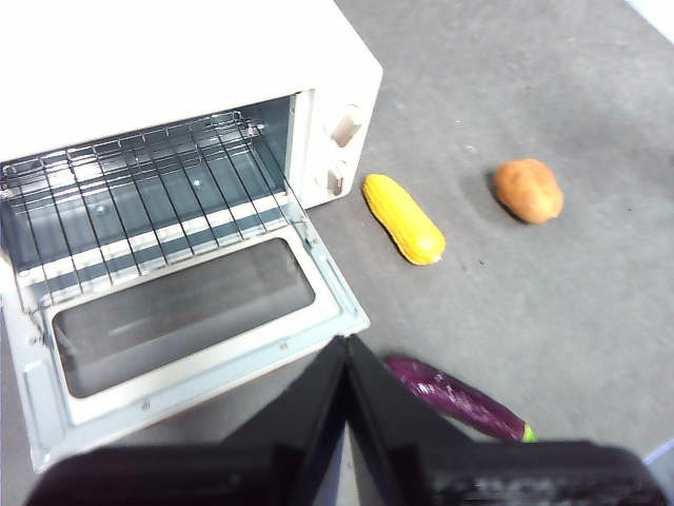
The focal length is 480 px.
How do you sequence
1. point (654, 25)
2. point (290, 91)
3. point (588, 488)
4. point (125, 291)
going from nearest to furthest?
point (588, 488) → point (290, 91) → point (125, 291) → point (654, 25)

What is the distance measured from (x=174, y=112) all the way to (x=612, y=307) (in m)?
0.51

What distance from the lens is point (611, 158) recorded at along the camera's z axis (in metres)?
0.69

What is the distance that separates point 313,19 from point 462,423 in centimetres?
39.1

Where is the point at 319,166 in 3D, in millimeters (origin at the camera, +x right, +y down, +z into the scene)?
(-26, -88, 477)

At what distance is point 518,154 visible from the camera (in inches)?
26.28

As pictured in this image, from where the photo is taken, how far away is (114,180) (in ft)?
1.67

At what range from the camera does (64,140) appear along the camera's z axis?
316mm

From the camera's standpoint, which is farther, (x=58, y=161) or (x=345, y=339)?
(x=58, y=161)

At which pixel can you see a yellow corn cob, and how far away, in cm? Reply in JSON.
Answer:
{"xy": [404, 218], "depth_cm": 53.5}

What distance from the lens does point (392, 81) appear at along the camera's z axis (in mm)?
704

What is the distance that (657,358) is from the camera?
53.8cm

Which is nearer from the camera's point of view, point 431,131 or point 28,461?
point 28,461

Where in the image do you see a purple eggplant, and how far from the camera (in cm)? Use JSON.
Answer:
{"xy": [453, 395], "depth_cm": 44.1}

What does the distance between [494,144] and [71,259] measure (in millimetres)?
537

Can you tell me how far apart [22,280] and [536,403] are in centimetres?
49.8

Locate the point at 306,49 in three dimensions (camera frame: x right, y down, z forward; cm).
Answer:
(-3.1, -16.8, 39.4)

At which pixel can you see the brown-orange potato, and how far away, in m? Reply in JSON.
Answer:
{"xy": [529, 192], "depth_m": 0.567}

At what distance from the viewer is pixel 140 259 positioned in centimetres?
46.0

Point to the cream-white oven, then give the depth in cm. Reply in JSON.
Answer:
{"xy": [158, 52], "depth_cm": 37.1}

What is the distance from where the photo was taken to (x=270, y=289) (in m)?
0.51
